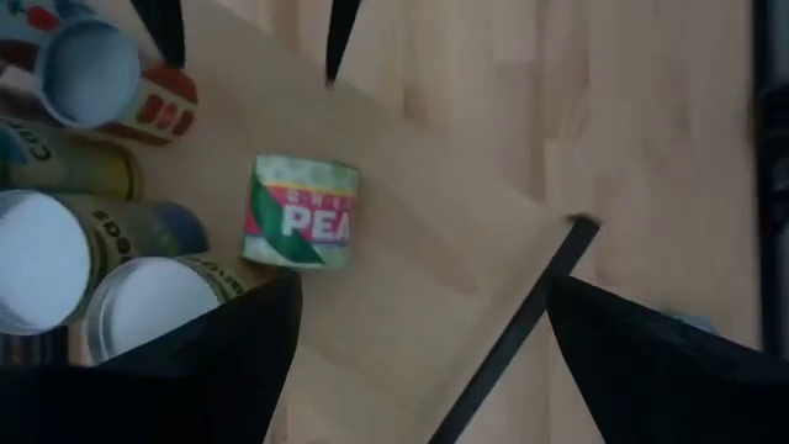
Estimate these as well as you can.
The left-right offset of the green-labelled can @ [302, 212] with respect to the end effector is 2 inches left.
The forward offset of the green-labelled can @ [302, 212] from the gripper's fingertips along the tool axis is 4 inches.
